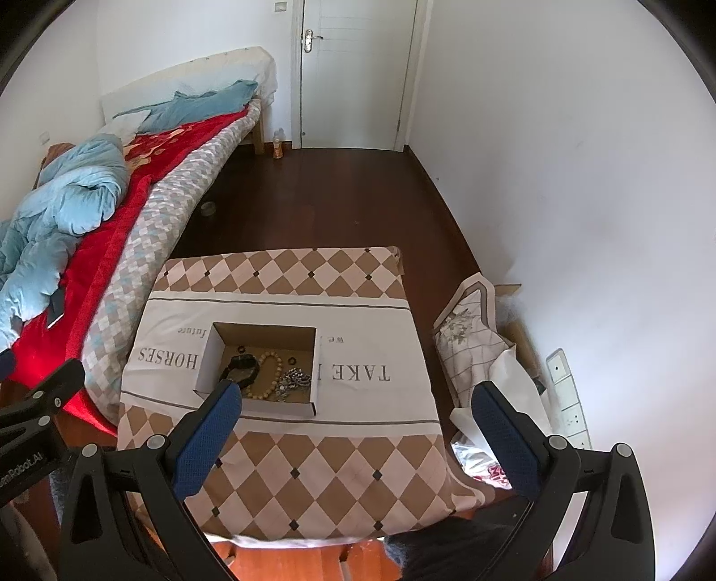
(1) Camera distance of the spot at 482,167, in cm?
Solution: Approximately 103.9 cm.
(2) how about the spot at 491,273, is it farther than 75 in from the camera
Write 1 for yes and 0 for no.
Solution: 0
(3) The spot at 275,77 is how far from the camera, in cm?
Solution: Maybe 146.0 cm.
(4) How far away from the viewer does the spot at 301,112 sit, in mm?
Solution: I'd say 1750 mm.
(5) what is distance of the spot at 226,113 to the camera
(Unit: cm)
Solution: Roughly 126.3 cm from the viewpoint.
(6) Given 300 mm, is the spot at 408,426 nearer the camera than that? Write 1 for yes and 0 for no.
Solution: 0
